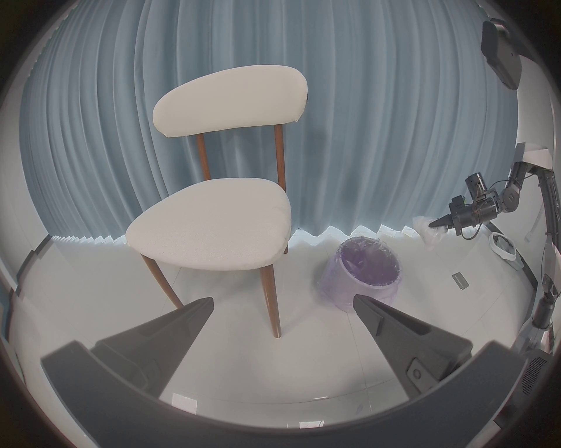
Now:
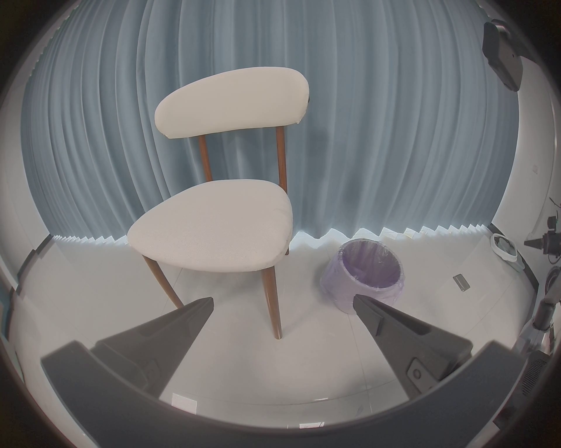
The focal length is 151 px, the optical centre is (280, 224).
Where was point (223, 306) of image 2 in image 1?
[222, 305]
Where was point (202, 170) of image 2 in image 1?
[201, 168]
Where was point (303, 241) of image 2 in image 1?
[302, 239]
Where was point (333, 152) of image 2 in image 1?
[332, 150]
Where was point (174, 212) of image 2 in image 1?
[172, 211]
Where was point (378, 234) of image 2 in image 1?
[376, 231]
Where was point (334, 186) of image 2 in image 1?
[333, 185]
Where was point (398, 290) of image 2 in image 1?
[396, 288]
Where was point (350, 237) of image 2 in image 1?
[348, 235]
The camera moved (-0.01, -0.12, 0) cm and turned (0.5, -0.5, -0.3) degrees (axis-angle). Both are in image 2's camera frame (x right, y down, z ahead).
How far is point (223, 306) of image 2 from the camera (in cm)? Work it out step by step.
Same point in image 1: (222, 305)
Lens distortion: too large to triangulate
Estimated depth ≈ 55.5 cm
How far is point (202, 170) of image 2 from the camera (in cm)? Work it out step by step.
Same point in image 1: (201, 168)
Lens distortion: too large to triangulate
Estimated depth ≈ 56.6 cm
